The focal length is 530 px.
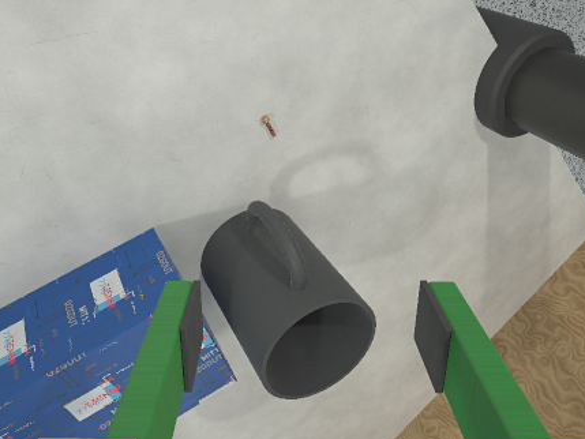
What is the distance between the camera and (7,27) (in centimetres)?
25.3

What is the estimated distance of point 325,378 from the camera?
0.359 meters

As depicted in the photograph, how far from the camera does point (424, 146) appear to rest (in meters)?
0.436

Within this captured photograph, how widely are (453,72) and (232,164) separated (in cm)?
18.8

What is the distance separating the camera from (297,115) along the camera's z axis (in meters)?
0.361

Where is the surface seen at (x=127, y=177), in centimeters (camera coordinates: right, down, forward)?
(-10.3, -2.6, 32.6)

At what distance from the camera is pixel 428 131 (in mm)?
429

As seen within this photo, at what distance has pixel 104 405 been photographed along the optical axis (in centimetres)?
31.5

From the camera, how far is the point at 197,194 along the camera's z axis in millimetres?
356

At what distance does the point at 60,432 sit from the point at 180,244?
13.7 cm

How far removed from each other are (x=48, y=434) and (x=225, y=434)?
24.0cm

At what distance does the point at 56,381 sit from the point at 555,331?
600 mm

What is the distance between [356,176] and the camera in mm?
418

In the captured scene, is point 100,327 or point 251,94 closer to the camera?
point 100,327

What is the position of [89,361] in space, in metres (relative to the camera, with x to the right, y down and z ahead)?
(-0.113, 0.079, 0.292)
